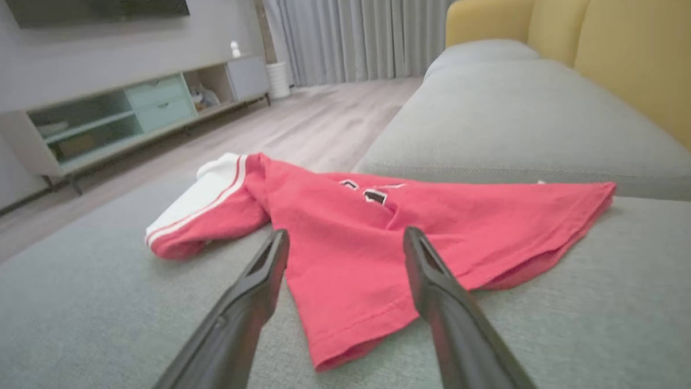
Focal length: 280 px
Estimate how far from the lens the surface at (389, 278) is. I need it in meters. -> 0.205 m from the camera.
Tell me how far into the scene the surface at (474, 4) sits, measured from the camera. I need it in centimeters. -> Estimated at 223.8 cm.
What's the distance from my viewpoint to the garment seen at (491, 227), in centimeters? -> 24.8 cm.
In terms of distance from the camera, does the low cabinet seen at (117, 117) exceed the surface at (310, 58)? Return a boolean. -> False
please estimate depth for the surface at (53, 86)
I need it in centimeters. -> Close to 165.2 cm.
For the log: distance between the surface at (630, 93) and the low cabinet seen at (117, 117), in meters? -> 2.402 m or so.
